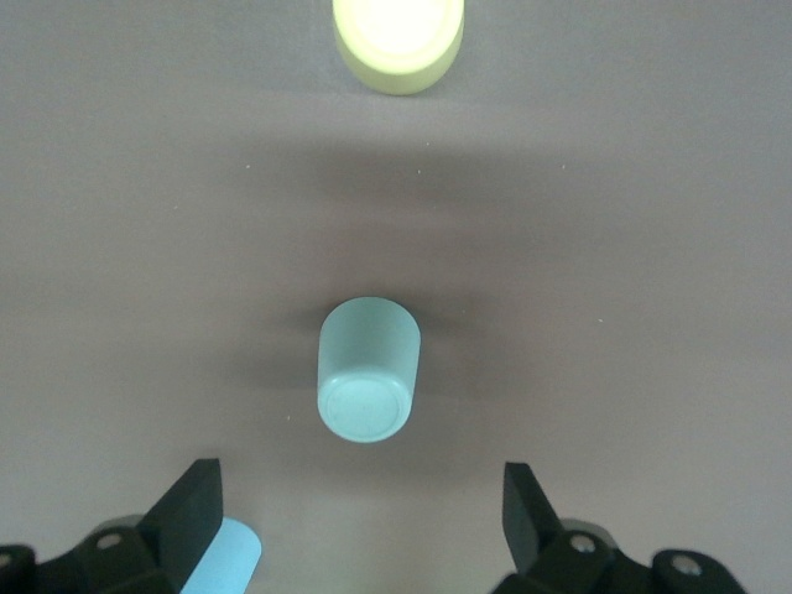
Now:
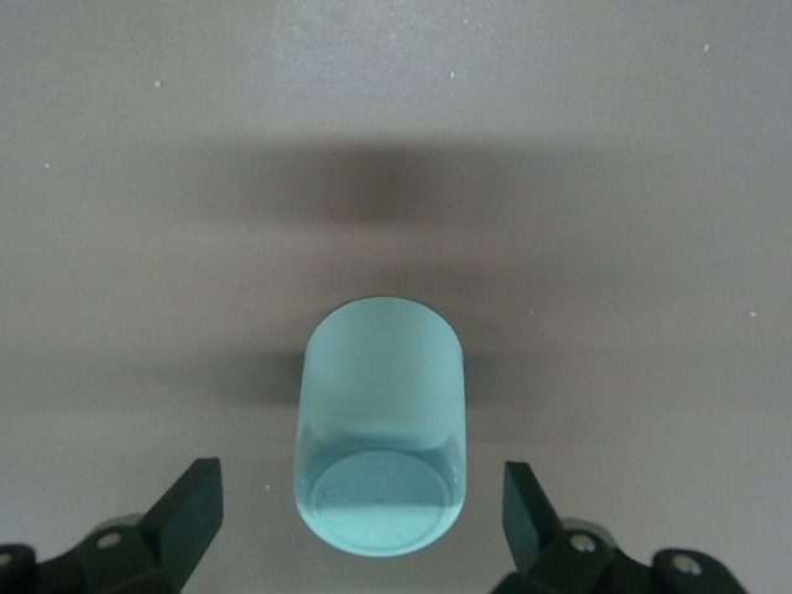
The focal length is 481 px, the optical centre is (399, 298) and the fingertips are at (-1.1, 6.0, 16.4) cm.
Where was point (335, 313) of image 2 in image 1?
[342, 305]
